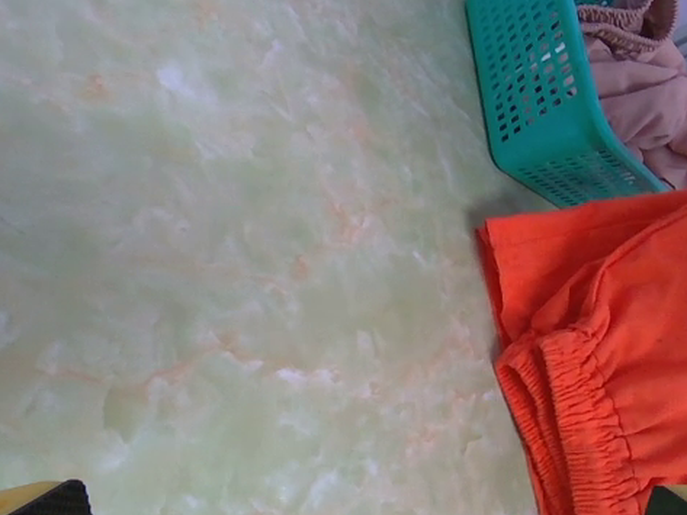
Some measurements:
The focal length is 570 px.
Query: To set a sponge in the same half of the image as the part of the basket @ <552, 138>, should the robot put it in the right or left half?
Result: Right.
Query: Relative to the basket @ <552, 138>, is steering to the right a move toward or away from it?
Result: Toward.
